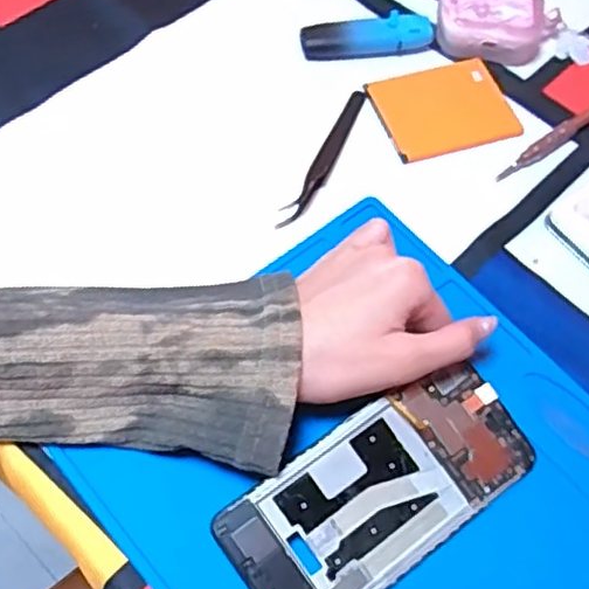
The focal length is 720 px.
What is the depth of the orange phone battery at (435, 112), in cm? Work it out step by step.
Edge pixels: (382, 125), (502, 95)
Physical size across the line of sight ~ 7.7 cm
Apparent size = sqrt((502 - 382)**2 + (125 - 95)**2) = 124 px
Depth = focal length * physical size / apparent size = 720 * 7.7 / 124 = 44.7 cm
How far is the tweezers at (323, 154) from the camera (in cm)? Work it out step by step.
Edge pixels: (361, 90), (281, 229)
Physical size across the line of sight ~ 9.3 cm
Apparent size = sqrt((361 - 281)**2 + (229 - 90)**2) = 160 px
Depth = focal length * physical size / apparent size = 720 * 9.3 / 160 = 41.9 cm
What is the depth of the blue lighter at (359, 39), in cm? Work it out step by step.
Edge pixels: (300, 42), (434, 30)
Physical size across the line of sight ~ 8.6 cm
Apparent size = sqrt((434 - 300)**2 + (42 - 30)**2) = 135 px
Depth = focal length * physical size / apparent size = 720 * 8.6 / 135 = 45.9 cm
